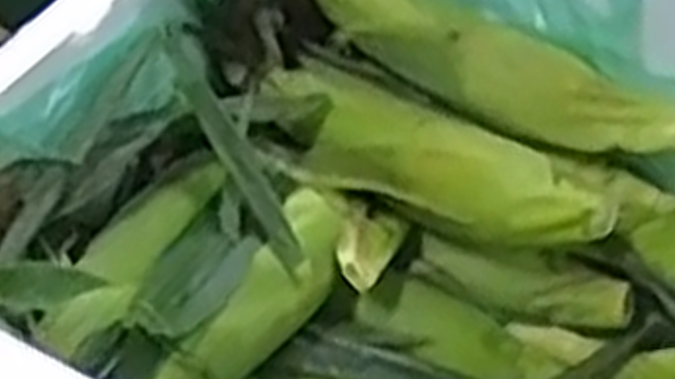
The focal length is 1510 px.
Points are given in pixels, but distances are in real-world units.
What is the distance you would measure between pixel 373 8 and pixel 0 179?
0.866ft

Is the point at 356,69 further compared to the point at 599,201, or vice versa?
the point at 356,69

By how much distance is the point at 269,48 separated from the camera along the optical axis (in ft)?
3.065

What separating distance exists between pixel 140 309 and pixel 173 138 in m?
0.175

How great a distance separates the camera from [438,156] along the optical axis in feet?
2.916

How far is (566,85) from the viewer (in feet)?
2.943

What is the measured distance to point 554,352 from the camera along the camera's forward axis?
928 mm

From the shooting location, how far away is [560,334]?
93.5 centimetres

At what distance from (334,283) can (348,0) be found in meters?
0.188

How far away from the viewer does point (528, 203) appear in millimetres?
857

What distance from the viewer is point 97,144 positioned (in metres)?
0.834

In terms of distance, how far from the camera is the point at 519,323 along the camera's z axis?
93.1 cm

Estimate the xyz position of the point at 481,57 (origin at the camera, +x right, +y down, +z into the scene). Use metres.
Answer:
(0.086, -0.079, 0.898)

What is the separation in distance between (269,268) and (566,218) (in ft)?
0.555

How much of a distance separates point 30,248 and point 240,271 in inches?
4.33

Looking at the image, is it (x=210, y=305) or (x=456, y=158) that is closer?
(x=210, y=305)

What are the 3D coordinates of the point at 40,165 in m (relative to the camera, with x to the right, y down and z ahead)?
(-0.152, -0.012, 0.789)

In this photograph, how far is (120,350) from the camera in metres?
0.747

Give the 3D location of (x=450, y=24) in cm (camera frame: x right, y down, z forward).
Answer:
(6.7, -9.9, 89.7)

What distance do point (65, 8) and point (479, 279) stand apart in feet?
0.976

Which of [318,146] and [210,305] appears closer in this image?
[210,305]
